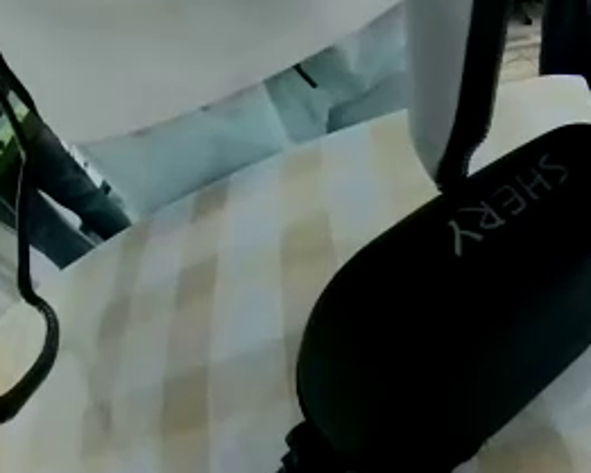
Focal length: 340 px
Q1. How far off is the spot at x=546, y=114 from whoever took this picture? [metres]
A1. Estimated at 0.182 metres.

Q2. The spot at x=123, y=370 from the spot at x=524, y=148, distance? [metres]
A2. It comes to 0.223 metres.

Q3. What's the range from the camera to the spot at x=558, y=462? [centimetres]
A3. 6.9 centimetres.

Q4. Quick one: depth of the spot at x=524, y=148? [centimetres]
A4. It's roughly 9.2 centimetres from the lens.

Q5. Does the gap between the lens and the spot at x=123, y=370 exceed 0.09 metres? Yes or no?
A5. Yes

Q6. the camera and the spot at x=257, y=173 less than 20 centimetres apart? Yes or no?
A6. No

